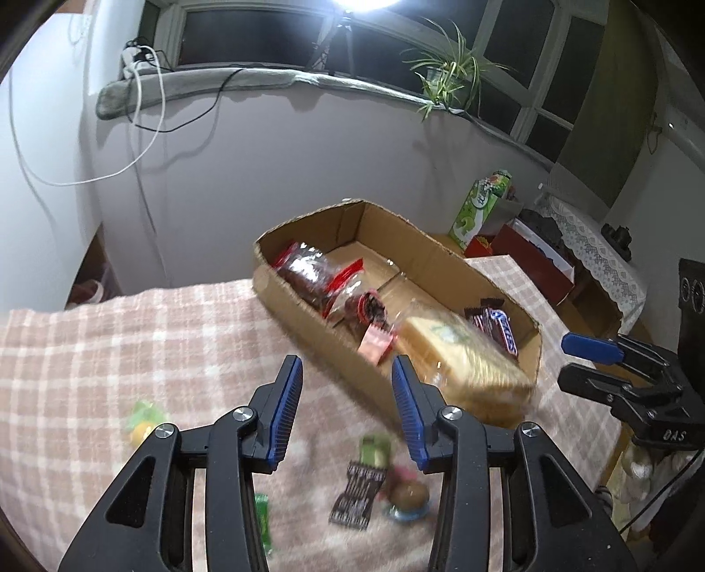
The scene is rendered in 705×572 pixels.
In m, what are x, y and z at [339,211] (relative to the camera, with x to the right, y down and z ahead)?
(-0.009, -0.089, 0.286)

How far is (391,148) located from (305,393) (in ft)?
2.006

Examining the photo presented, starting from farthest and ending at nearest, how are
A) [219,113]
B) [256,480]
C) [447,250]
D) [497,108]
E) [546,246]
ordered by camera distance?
[497,108] > [546,246] > [219,113] > [447,250] > [256,480]

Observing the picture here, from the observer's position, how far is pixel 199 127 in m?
0.405

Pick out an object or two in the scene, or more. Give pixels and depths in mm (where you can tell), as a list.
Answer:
- red box (534, 264): 680 mm
- green carton (480, 206): 786 mm
- cardboard box (308, 304)
- green packet (375, 448): 175 mm
- dark packet (360, 497): 141 mm
- small pink packet (375, 345): 217 mm

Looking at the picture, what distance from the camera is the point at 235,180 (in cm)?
52.3

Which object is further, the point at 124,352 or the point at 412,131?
the point at 412,131

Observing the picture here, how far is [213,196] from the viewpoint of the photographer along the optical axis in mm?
528

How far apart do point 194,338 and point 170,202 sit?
46.1cm

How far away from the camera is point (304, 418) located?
0.602ft

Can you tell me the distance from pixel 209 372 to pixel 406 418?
0.164 meters

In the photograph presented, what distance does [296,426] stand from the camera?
178 mm

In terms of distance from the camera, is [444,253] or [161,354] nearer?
[161,354]

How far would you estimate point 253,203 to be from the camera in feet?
1.909

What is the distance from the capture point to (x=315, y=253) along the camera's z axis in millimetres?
234

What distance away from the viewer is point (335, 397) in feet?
0.660

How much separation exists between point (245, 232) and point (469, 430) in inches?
26.05

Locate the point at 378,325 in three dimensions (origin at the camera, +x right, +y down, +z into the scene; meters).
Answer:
(0.026, 0.027, 0.226)
